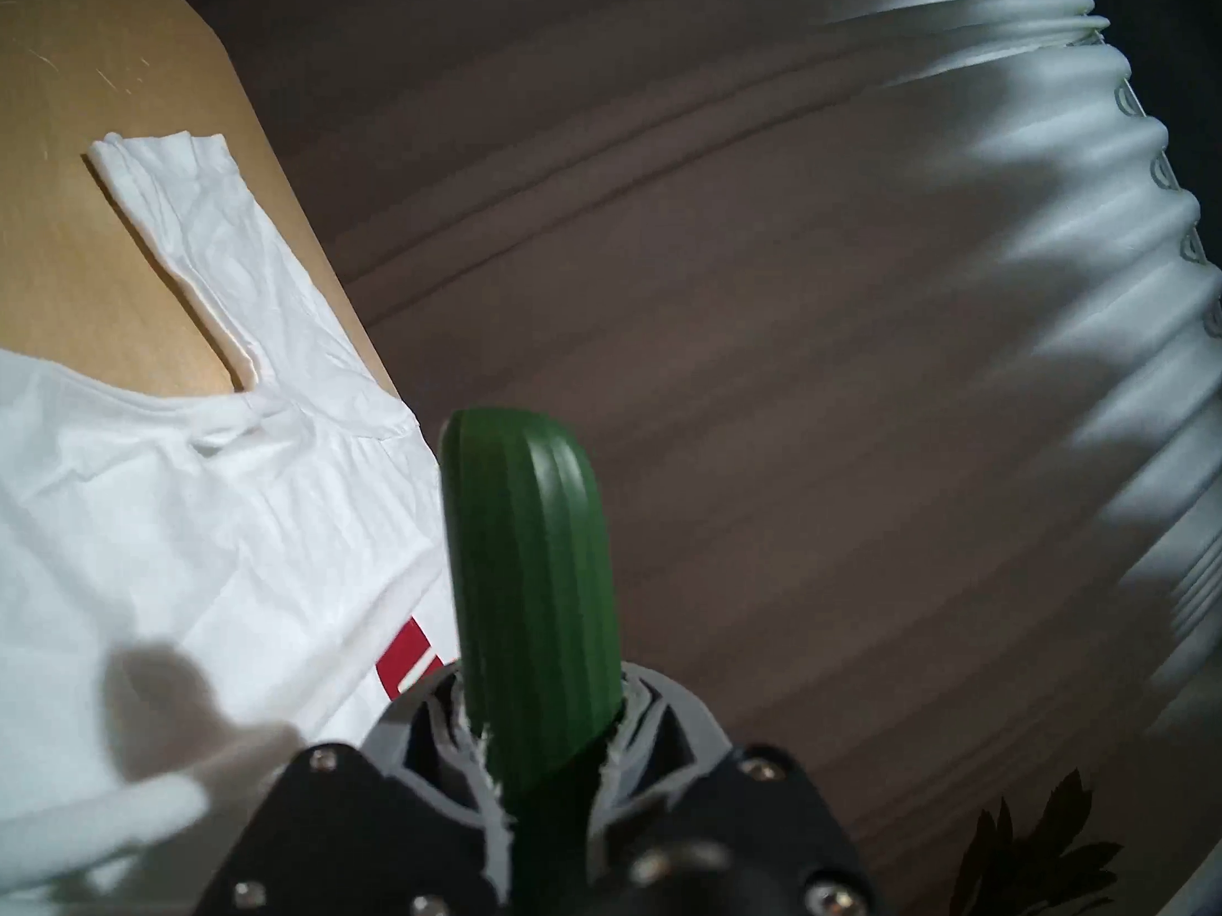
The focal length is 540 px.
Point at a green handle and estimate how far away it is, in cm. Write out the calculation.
Pixel: (533, 609)
Edge pixels: (462, 676), (620, 660)
Size in pixels = sqrt((620 - 462)^2 + (676 - 660)^2) = 159 px
Real size: about 2.8 cm
Distance = focal length * real size / size in pixels = 540 * 2.8 / 159 = 9.5 cm
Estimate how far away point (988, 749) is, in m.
1.094
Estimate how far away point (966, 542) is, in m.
1.050
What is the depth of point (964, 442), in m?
1.038
